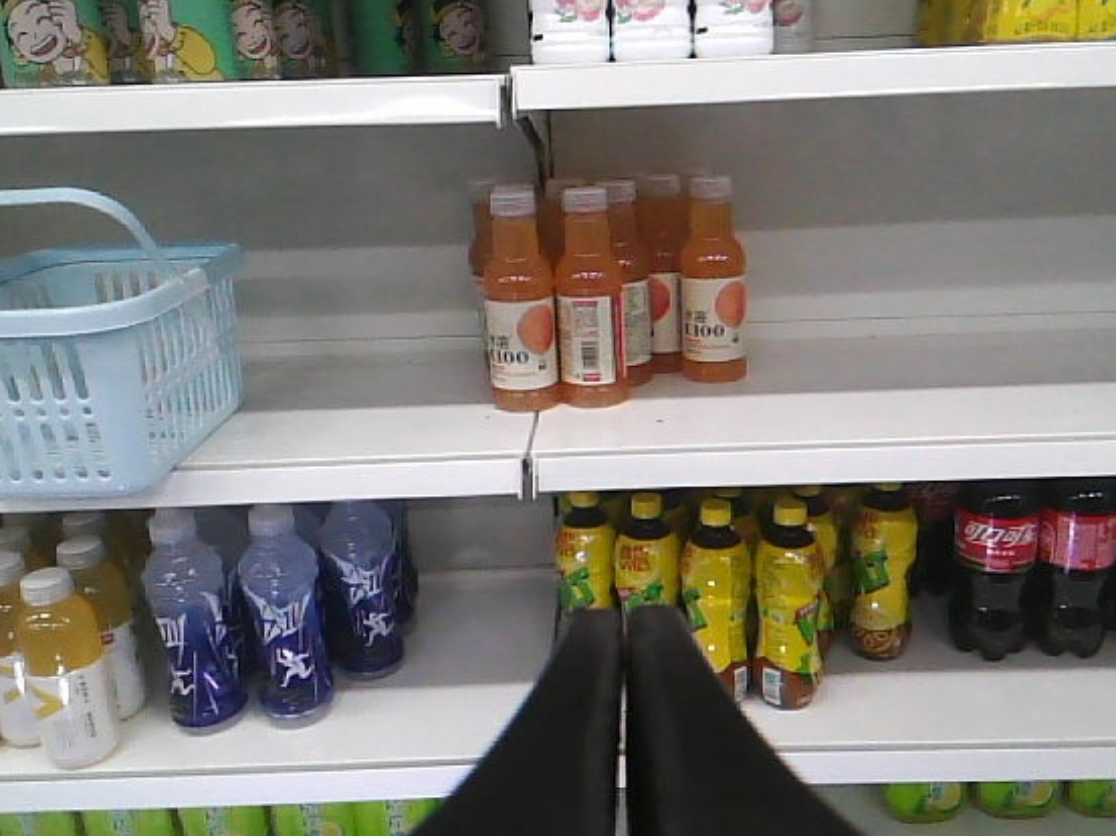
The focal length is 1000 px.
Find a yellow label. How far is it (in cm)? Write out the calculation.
Pixel: (584, 548)
Endpoints: (558, 568), (612, 568)
Size in the image = 612 - 558 = 54 px
Real size: about 5.5 cm
Depth = focal length * real size / size in the image = 1000 * 5.5 / 54 = 101.9 cm
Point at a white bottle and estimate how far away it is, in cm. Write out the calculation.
Pixel: (646, 37)
Endpoints: (614, 20), (689, 20)
Size in the image = 689 - 614 = 75 px
Real size: about 5.9 cm
Depth = focal length * real size / size in the image = 1000 * 5.9 / 75 = 78.7 cm
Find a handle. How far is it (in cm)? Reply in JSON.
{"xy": [41, 194], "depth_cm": 70.7}
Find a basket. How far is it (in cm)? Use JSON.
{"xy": [107, 360], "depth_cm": 72.1}
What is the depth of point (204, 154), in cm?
107.7
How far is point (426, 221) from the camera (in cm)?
110.4
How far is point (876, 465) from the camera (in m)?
0.816
